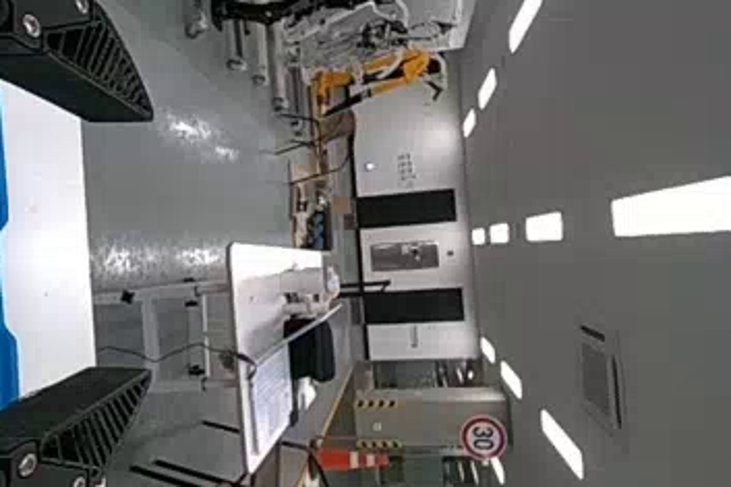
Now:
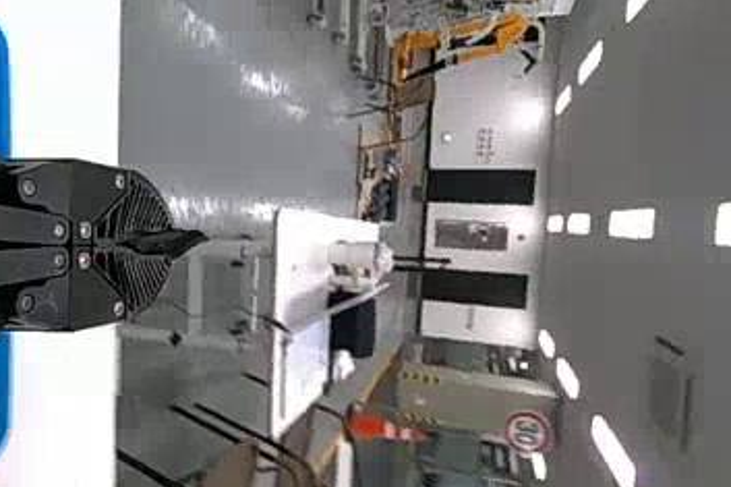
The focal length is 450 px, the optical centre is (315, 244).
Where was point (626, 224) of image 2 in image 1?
[539, 229]
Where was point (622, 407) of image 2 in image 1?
[563, 398]
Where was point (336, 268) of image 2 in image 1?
[288, 296]
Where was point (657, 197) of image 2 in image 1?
[560, 200]
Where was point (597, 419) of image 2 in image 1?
[543, 414]
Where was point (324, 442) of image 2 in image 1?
[292, 480]
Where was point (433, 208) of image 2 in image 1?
[366, 234]
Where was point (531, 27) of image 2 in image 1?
[432, 61]
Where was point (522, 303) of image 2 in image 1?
[461, 315]
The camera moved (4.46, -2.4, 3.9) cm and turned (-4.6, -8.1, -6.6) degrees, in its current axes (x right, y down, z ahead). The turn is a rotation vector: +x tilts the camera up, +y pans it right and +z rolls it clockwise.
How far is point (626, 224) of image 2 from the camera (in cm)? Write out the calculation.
Match in image 1: (539, 229)
Lens distortion: small
Corrected for the turn = (539, 229) rotated by (4.6, 8.1, 6.6) degrees = (628, 222)
Shift in x = 628 - 626 = 2 px, too small to triangulate
Depth by eye ~ 470.7 cm
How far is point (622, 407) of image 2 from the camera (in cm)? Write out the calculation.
Match in image 1: (563, 398)
Lens distortion: small
Corrected for the turn = (563, 398) rotated by (4.6, 8.1, 6.6) degrees = (625, 403)
Shift in y = 403 - 407 = -4 px, too small to triangulate
Depth by eye ~ 447.5 cm
